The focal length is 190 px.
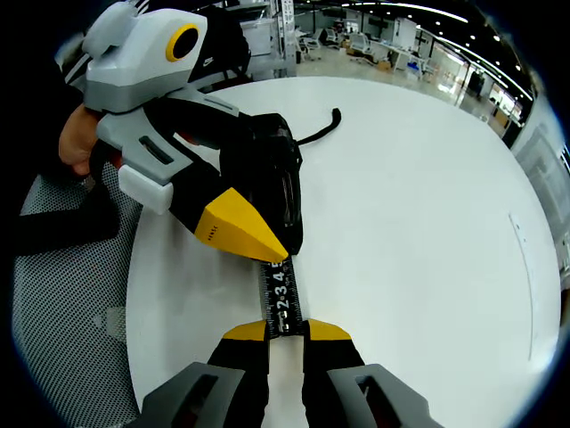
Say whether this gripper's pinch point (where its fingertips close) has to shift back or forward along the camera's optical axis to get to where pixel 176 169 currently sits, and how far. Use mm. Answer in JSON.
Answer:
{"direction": "back", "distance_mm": 40}

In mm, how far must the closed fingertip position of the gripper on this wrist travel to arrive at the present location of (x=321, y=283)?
34

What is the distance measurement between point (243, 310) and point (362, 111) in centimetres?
34.3

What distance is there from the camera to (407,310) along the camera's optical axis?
12.4 cm

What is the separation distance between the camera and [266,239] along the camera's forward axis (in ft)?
0.34

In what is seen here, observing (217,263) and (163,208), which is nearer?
(163,208)

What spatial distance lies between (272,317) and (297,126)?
0.827 ft

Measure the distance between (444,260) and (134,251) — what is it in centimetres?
33.9

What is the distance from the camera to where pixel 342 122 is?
24.8 cm

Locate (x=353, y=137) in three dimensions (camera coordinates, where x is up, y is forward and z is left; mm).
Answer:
(121, 227, -90)

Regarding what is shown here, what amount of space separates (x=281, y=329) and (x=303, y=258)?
0.07m

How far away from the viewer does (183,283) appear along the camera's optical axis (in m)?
0.15

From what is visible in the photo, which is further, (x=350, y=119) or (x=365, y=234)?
(x=350, y=119)

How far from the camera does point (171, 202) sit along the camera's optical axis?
88mm

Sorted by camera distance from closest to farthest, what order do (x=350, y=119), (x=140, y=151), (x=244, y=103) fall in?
1. (x=140, y=151)
2. (x=350, y=119)
3. (x=244, y=103)

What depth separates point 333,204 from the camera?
6.96 inches

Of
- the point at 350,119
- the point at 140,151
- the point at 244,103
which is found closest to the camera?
the point at 140,151

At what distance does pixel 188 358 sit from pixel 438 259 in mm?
248

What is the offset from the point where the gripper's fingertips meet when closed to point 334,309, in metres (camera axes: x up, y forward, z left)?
(-0.003, 0.007, -0.032)

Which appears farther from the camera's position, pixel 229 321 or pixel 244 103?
pixel 244 103

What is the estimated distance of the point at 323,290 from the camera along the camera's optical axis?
0.14 m

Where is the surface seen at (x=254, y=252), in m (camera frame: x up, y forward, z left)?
(-0.015, 0.105, 0.019)

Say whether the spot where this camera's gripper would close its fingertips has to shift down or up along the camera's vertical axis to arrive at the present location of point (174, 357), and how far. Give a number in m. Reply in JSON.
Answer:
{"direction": "down", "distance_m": 0.055}

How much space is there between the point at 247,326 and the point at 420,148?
30.8 centimetres

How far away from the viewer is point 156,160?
0.264 ft

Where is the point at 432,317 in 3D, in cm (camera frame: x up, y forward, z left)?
(-8.1, 11.6, -12.9)

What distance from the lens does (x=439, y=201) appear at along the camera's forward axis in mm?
169
